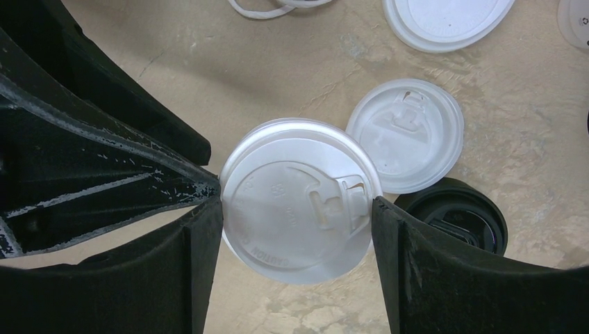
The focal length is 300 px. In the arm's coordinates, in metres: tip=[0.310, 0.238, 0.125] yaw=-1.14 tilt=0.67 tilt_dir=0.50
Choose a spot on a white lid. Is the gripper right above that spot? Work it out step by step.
White lid: pixel (299, 175)
Going straight down, the gripper lands at: (296, 202)
Gap right in the picture ≈ 0.002 m
Gap up in the picture ≈ 0.013 m
Picture right, in the arm's axes = (cos(yaw), sin(yaw)) = (cos(-1.14), sin(-1.14)) = (0.418, -0.909)
Picture up, in the arm's axes = (-sin(yaw), cos(yaw)) = (0.909, 0.418)
Move = gap right × picture right + gap up × picture up = 0.002 × (0.418, -0.909) + 0.013 × (0.909, 0.418) = (0.013, 0.004) m
New position = tip + move = (0.310, 0.238) + (0.013, 0.004) = (0.323, 0.242) m
Length of the move = √(0.013² + 0.004²) = 0.014 m
Lined up (within 0.02 m)? 0.014 < 0.02, so yes
